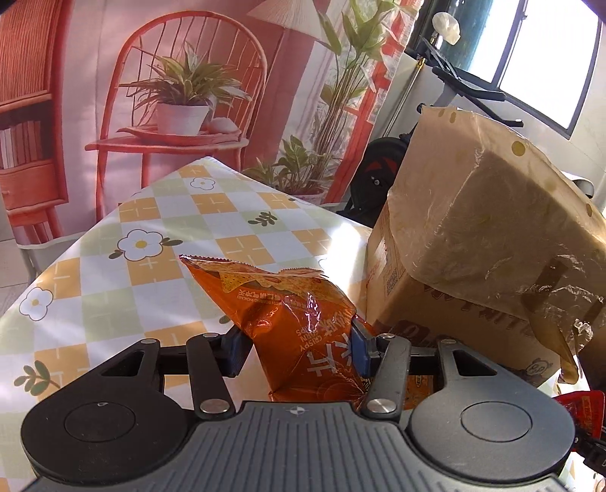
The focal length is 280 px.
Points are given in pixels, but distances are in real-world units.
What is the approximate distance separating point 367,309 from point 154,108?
24.91 inches

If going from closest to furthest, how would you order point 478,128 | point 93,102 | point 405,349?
point 405,349
point 478,128
point 93,102

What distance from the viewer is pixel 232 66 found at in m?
0.573

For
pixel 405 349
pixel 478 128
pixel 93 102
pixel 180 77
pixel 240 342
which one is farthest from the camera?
pixel 180 77

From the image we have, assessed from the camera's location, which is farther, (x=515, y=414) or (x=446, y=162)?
(x=446, y=162)

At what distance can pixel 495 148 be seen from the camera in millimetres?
142

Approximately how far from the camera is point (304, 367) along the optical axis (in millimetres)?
117

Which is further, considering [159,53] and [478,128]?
[159,53]

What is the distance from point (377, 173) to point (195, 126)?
894mm

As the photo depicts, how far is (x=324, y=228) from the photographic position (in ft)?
1.375

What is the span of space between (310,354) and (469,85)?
150.6 cm

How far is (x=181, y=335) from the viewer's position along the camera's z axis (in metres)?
0.219

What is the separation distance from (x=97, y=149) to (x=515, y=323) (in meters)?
0.823

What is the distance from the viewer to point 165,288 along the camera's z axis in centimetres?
25.0

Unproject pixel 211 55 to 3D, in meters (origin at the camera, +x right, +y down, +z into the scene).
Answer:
(-0.204, -0.476, 0.524)

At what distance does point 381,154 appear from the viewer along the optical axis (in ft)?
4.012

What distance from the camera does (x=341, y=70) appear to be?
2.415ft

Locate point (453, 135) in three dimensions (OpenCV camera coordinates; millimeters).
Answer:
(123, -95, 184)

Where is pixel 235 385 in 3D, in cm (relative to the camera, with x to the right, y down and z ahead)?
(-4.8, 10.0, 20.1)

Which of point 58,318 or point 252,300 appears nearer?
point 252,300

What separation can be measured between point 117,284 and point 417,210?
287 mm

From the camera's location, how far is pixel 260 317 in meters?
0.121

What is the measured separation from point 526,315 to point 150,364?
0.910 ft
